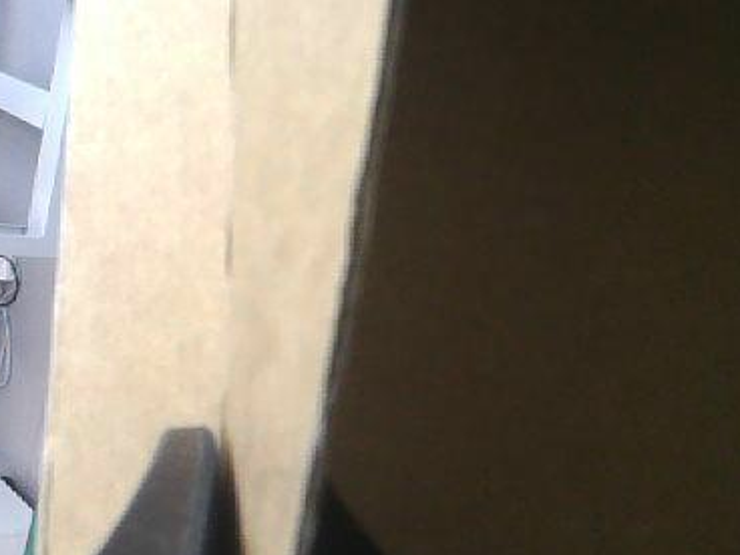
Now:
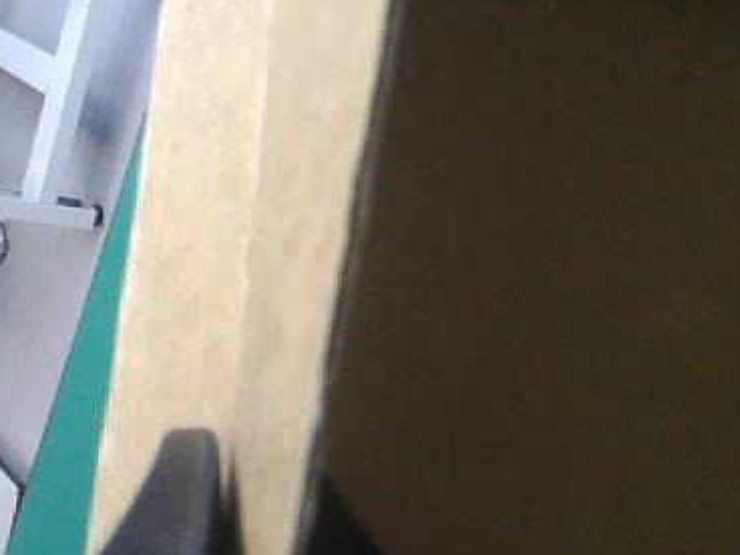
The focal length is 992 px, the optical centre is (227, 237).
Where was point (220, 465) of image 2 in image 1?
moved
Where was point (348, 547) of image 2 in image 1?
on the gripper
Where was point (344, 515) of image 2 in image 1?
on the gripper
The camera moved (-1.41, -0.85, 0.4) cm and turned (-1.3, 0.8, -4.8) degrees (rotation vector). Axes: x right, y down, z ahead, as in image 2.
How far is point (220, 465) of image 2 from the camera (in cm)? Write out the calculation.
Same point in image 1: it moved, so can't triangulate
Depth ≈ 10.5 cm
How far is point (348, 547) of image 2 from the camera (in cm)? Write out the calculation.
Same point in image 1: it moves with the camera, so can't triangulate
Depth ≈ 8.8 cm
